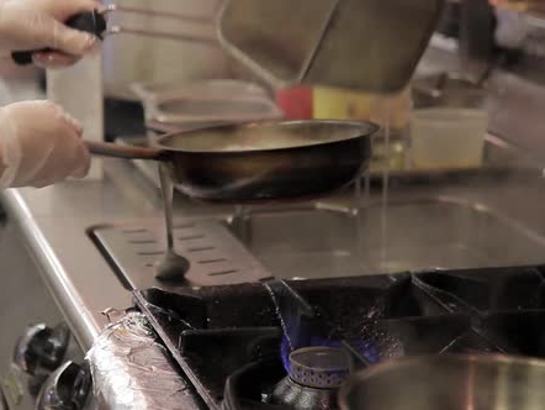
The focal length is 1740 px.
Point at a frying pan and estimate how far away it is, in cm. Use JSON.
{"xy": [258, 159], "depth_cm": 205.7}
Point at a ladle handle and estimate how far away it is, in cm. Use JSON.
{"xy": [74, 22], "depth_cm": 222.4}
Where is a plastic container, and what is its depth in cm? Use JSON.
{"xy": [448, 137], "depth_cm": 255.9}
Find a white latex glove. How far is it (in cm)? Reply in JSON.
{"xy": [35, 143], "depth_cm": 190.4}
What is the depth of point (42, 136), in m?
1.913
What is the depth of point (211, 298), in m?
1.925
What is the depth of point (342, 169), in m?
2.089
